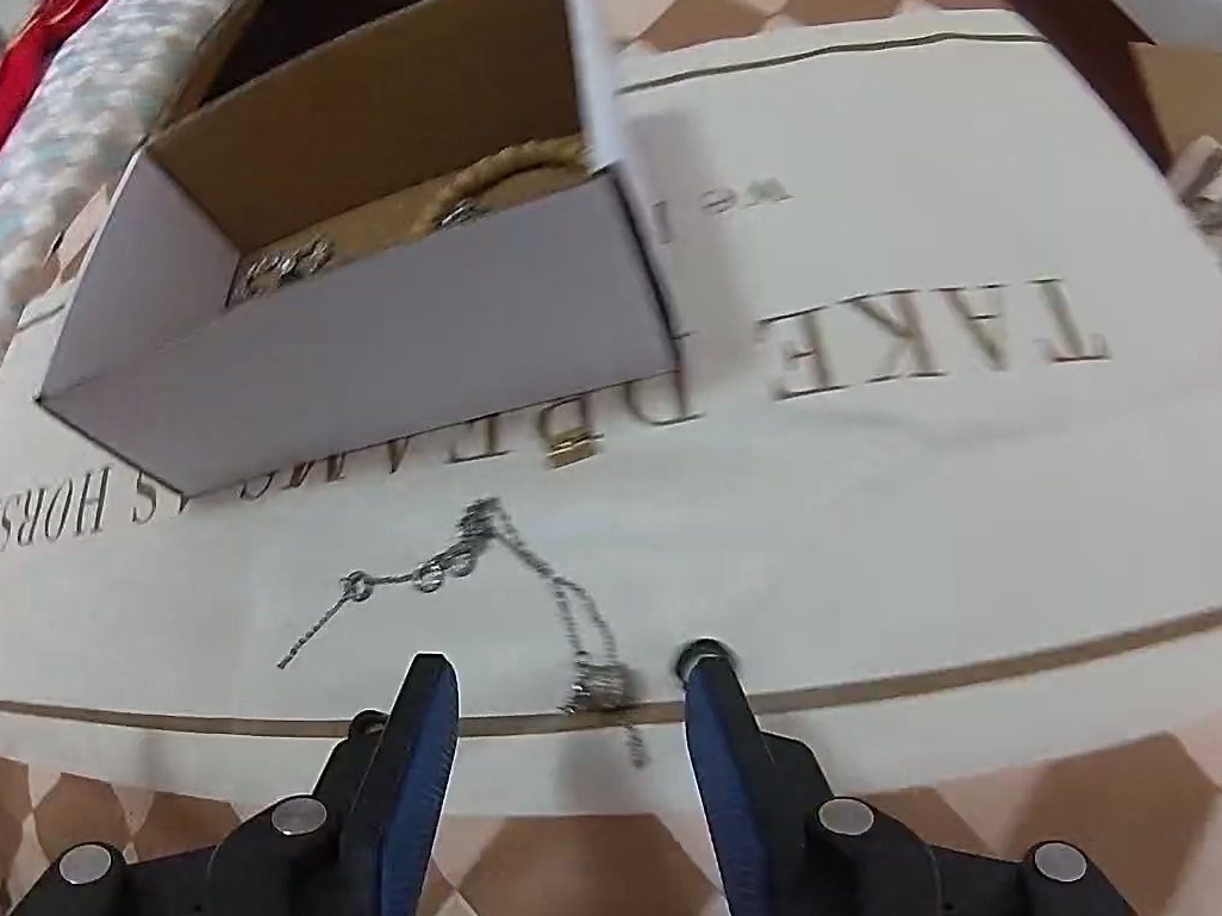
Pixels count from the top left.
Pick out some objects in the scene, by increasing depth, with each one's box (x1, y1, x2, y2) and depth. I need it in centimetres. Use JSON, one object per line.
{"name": "silver chain necklace", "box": [278, 498, 648, 768], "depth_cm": 16.6}
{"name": "silver jewelry", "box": [229, 237, 336, 304], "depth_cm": 27.2}

